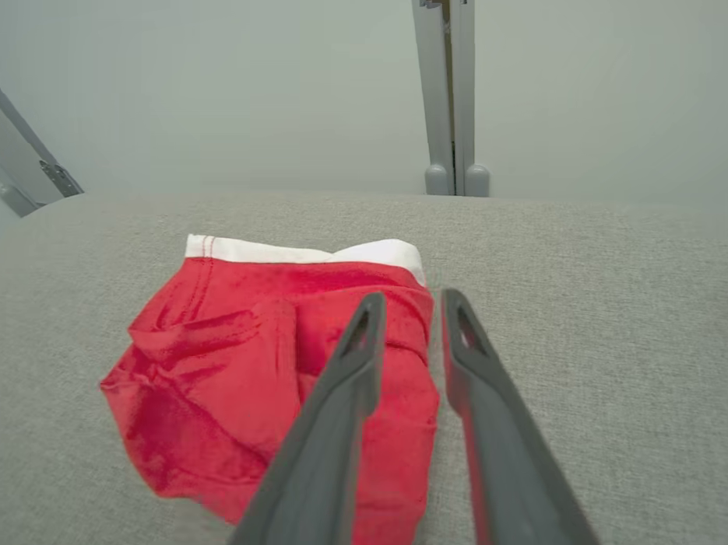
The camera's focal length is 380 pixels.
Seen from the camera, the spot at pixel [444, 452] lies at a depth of 7.5 inches.
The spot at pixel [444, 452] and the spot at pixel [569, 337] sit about 4.0 inches from each other.
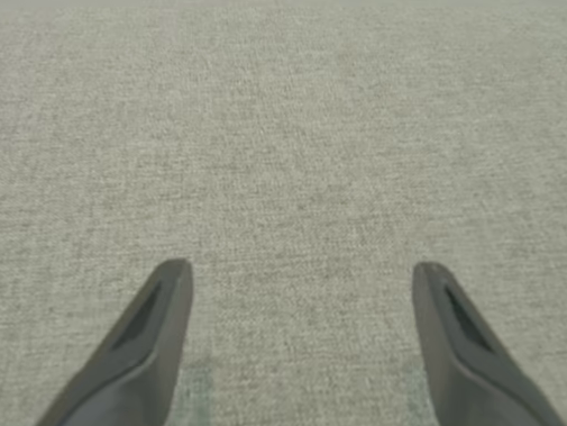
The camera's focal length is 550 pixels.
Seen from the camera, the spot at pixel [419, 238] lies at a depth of 5.8 inches.
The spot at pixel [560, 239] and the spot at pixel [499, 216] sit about 0.7 inches from each other.
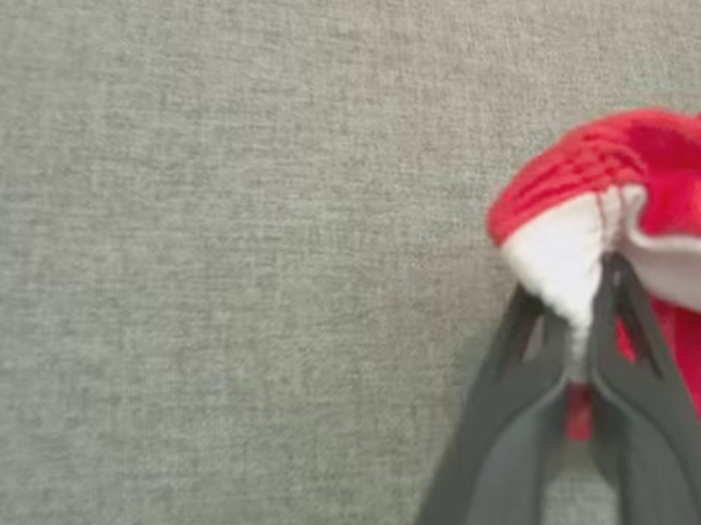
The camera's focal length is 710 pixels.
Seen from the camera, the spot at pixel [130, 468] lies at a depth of 4.8 inches.
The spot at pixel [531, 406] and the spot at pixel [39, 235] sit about 3.7 inches from each other.
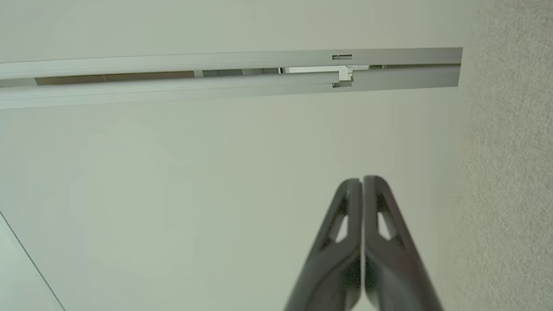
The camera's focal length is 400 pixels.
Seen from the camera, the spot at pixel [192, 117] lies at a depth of 32.0 inches.
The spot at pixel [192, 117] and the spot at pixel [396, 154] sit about 16.1 inches from each other.
